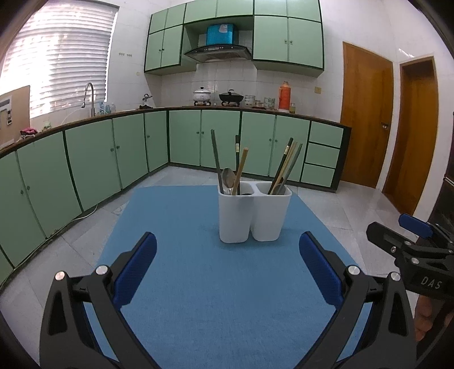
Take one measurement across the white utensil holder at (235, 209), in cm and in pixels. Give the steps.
Physical span ≈ 7.1 cm
Opposite edges: (218, 212), (253, 211)
Span in the image = sqrt((253 - 218)^2 + (212 - 211)^2) = 35 px
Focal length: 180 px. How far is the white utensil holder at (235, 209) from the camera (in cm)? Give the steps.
Distance = focal length * physical span / span in the image = 180 * 7.1 / 35 = 36.5 cm
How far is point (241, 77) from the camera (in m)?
2.030
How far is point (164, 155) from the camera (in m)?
2.129
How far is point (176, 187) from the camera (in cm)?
60.7
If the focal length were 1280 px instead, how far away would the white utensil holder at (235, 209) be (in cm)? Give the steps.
Distance = focal length * physical span / span in the image = 1280 * 7.1 / 35 = 259.7 cm
